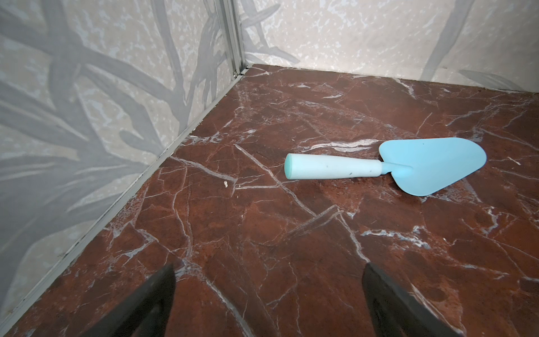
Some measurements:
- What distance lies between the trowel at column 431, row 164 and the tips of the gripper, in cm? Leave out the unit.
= 20.9
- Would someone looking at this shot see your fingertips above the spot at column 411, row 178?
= no
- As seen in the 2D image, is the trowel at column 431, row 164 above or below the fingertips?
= above
